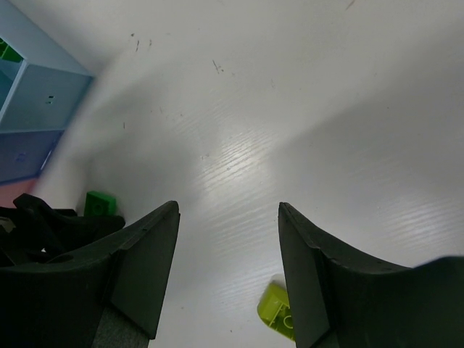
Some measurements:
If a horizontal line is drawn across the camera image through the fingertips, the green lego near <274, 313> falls below it.
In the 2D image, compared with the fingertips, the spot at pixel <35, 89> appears higher.
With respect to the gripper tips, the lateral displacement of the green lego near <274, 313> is 4.0 cm to the right.
